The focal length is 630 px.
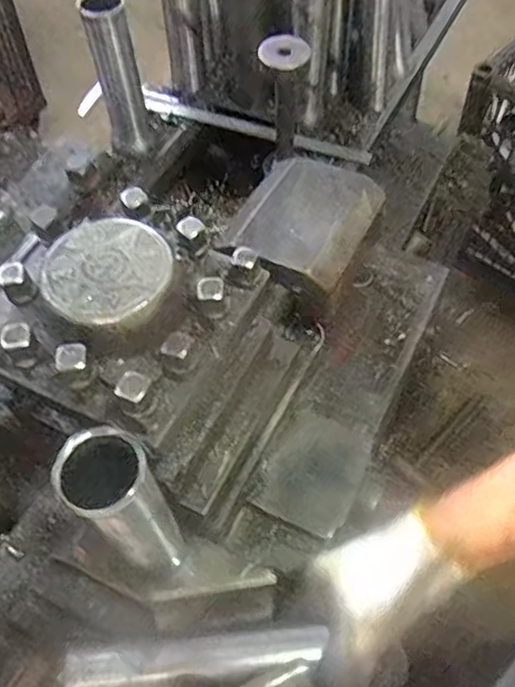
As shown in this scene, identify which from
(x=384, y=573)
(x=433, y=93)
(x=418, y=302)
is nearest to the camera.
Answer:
(x=384, y=573)

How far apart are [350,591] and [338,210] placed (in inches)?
13.03

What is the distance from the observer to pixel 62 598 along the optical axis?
50.6 cm

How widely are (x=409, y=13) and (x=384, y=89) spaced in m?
0.12

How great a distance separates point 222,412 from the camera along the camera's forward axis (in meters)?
0.49

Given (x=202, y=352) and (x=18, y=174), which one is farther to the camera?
(x=18, y=174)

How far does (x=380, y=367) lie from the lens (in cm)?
59.7

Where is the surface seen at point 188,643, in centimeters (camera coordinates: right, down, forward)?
(-4.5, 19.4, 41.1)

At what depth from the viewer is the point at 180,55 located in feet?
2.70

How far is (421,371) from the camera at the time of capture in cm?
156.7

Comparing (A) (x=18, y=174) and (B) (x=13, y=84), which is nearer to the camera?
(A) (x=18, y=174)

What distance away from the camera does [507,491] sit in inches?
15.49

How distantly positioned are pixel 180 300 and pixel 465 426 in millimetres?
1256

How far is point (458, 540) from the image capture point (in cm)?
39.5

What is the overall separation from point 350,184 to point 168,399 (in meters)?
0.30

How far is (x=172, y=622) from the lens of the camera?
47.4 centimetres

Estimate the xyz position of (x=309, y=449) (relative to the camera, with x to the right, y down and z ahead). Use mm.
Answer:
(44, 91, 539)

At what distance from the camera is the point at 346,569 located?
1.375 feet

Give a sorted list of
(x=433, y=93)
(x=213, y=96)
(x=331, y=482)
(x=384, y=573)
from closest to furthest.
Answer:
(x=384, y=573)
(x=331, y=482)
(x=213, y=96)
(x=433, y=93)

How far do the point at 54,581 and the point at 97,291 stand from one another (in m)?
0.26

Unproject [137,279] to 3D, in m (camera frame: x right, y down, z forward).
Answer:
(-0.074, -0.040, 0.394)

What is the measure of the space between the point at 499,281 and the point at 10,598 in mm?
1345

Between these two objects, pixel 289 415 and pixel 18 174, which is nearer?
pixel 289 415
